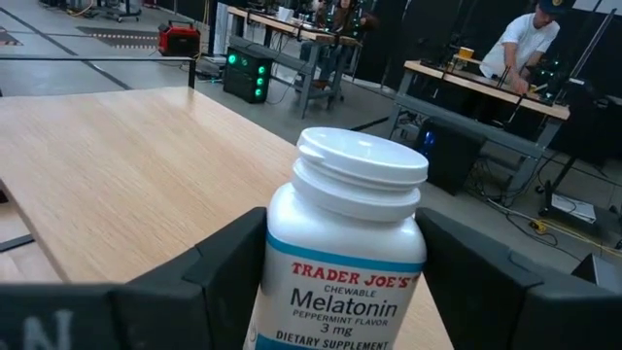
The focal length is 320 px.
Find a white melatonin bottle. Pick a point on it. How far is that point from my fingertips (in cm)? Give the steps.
Where the fingertips would meet: pixel (340, 229), depth ≈ 10.9 cm
White melatonin bottle: pixel (342, 255), depth ≈ 8.6 cm
Ahead = object depth − fingertip depth = 8.6 − 10.9 = -2.3 cm
Right of the fingertips ≈ -0.2 cm
Down from the fingertips ≈ 0.3 cm
Total distance = √(ahead² + right² + down²) = √((-2.3)² + (-0.2)² + 0.3²) = 2.3 cm
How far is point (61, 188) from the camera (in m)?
0.177
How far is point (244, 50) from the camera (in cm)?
280.8
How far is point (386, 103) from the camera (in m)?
3.906
